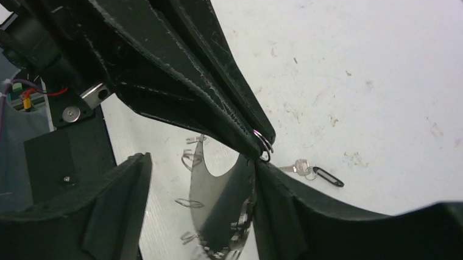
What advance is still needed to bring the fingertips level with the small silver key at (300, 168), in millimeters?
128 millimeters
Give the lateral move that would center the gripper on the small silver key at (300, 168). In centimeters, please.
15.3 centimeters to the right
